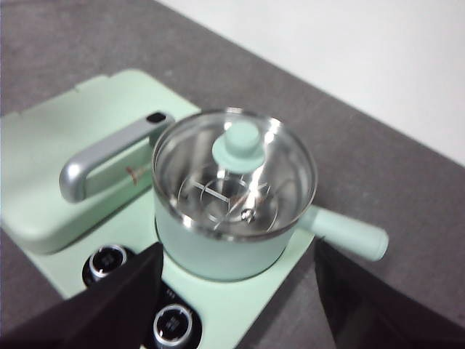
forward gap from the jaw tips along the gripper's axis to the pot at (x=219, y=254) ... 13.7 centimetres
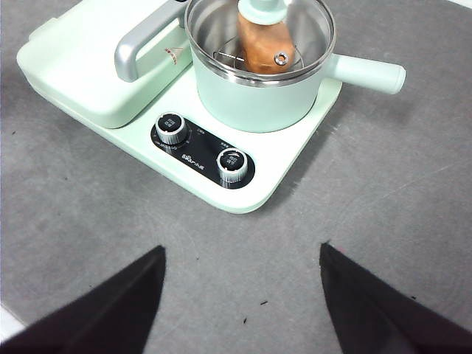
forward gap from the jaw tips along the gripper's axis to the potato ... 27.1 centimetres
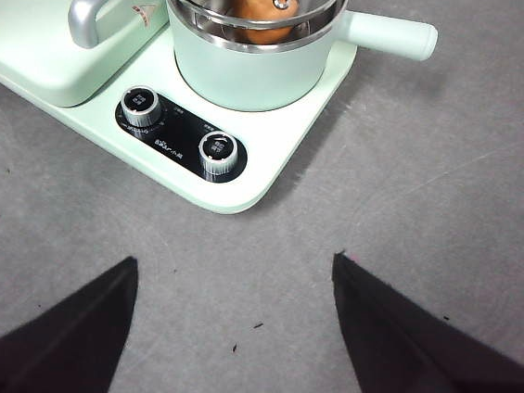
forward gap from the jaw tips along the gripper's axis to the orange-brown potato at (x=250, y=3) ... 27.3 centimetres
